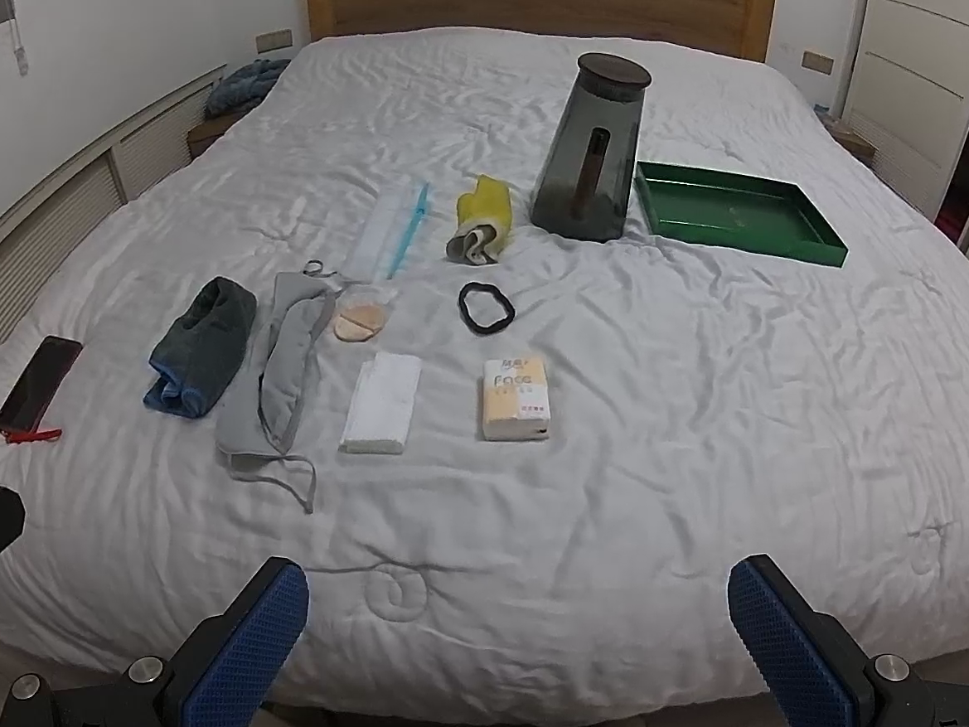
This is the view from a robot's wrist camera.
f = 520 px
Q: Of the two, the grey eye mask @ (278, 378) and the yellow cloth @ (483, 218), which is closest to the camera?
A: the grey eye mask
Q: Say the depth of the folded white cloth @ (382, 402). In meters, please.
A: 0.467 m
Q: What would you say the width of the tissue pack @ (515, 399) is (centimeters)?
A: 6.1 cm
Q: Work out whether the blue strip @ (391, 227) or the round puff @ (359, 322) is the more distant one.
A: the blue strip
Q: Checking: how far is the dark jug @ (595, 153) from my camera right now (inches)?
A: 23.3 in
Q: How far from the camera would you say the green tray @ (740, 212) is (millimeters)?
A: 761 mm
